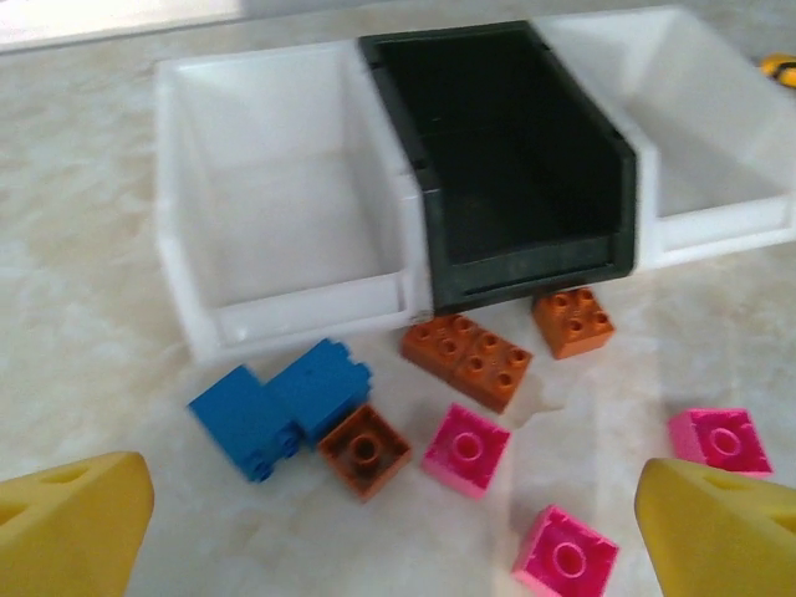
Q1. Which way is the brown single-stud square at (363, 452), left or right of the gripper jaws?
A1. left

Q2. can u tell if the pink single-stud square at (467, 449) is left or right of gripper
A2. right

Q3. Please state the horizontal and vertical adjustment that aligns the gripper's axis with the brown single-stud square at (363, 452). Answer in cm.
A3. left: 1.4, down: 9.1

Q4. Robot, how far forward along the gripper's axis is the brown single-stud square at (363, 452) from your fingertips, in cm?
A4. 10.6

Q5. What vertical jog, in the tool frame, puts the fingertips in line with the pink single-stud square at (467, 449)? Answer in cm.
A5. down: 9.1

